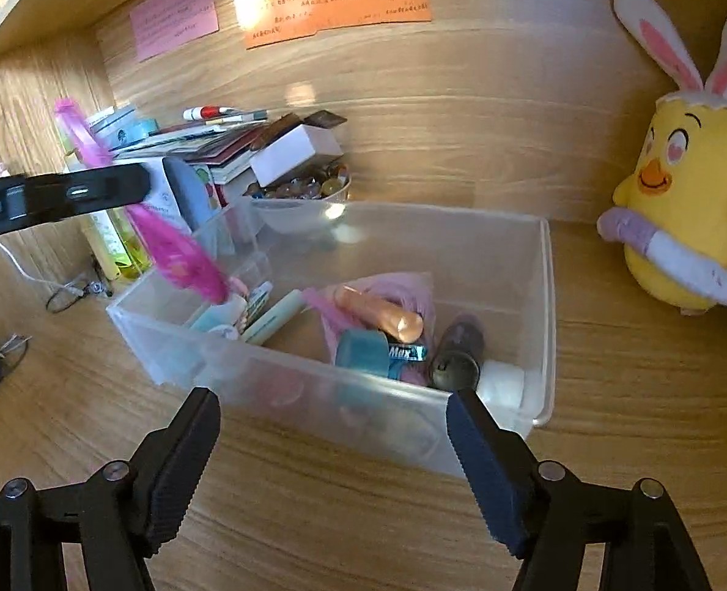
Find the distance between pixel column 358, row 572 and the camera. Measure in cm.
14.5 cm
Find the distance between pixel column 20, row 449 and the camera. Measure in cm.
20.0 cm
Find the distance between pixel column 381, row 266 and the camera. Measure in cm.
30.4 cm
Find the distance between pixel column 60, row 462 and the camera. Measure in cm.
19.5 cm
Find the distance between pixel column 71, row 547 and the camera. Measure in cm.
14.2 cm
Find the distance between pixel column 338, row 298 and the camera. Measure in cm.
24.4 cm
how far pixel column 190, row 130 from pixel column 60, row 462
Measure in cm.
33.5 cm
